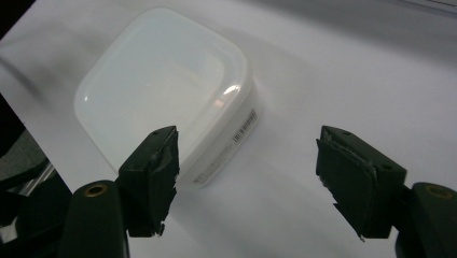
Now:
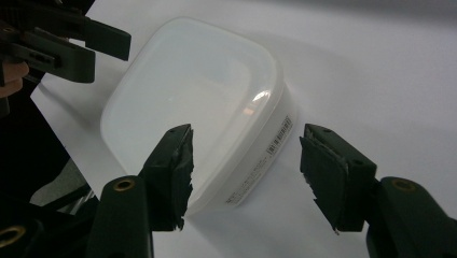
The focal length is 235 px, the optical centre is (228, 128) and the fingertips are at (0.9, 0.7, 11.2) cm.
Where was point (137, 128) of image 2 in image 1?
[113, 110]
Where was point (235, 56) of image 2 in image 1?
[211, 51]
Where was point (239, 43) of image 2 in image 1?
[216, 40]
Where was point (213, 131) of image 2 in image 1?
[186, 118]
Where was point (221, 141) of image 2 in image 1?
[193, 127]
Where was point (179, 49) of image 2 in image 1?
[158, 38]
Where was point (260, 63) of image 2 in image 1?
[233, 61]
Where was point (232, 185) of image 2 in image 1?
[199, 167]
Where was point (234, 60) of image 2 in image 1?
[209, 55]
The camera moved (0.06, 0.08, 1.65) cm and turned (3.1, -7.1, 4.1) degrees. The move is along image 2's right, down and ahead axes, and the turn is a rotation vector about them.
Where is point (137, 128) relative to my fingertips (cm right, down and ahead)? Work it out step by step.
In image 1: (113, 110)
Lens distortion: small, but there's too little parallax to triangulate reliably
Depth ≈ 16.1 cm
Right of the camera = (x - centre x) * depth / focal length = (137 - 228) * 16.1 / 235 = -6.2 cm
Down from the camera = (y - centre y) * depth / focal length = (128 - 128) * 16.1 / 235 = 0.0 cm
Offset = (right, down, depth) - fingertips = (-6.2, 0.0, 16.1) - (0.9, 0.7, 11.2) = (-7.1, -0.7, 4.9) cm
Between the fingers? no
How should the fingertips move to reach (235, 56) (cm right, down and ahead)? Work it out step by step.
In image 1: (211, 51)
Lens distortion: small
Without the rotation = (211, 51) rotated by (-3.1, 7.1, -4.1) degrees = (235, 65)
Shift in y = 65 - 56 = 9 px, too small to triangulate
Depth ≈ 13.7 cm
Right of the camera = (x - centre x) * depth / focal length = (235 - 228) * 13.7 / 235 = 0.4 cm
Down from the camera = (y - centre y) * depth / focal length = (56 - 128) * 13.7 / 235 = -4.2 cm
Offset = (right, down, depth) - fingertips = (0.4, -4.2, 13.7) - (0.9, 0.7, 11.2) = (-0.5, -4.9, 2.5) cm
Between the fingers? no
